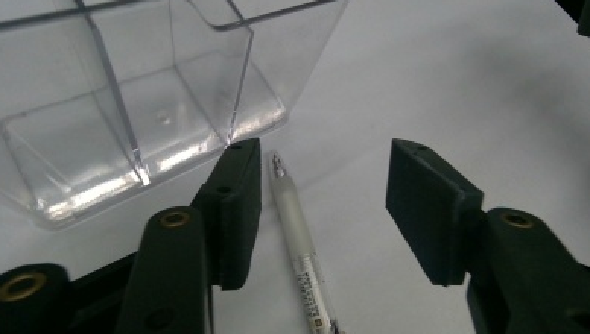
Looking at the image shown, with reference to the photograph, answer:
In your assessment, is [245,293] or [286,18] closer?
[286,18]

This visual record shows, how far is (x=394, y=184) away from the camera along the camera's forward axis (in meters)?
0.101

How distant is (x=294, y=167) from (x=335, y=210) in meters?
0.031

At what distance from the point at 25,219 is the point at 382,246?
0.161m

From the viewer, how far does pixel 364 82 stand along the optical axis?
0.215m

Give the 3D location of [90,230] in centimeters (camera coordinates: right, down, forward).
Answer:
(-8.6, 2.6, 14.0)

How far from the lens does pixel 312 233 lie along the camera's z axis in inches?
6.50

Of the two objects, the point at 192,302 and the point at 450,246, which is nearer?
the point at 192,302

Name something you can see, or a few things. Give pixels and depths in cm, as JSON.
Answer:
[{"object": "pen", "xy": [300, 242], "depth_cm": 15.5}]

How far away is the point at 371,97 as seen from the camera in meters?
0.212

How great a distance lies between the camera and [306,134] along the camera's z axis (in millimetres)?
187

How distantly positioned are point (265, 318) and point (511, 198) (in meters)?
0.175

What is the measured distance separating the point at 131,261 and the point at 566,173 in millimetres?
287

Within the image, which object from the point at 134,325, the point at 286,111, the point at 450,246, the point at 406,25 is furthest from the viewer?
the point at 406,25

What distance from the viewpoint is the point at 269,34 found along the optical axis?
0.106 m

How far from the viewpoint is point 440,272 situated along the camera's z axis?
3.20 inches

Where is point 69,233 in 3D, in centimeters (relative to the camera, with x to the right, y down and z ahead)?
(-9.3, 2.7, 13.8)

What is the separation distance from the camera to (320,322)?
14.3 cm
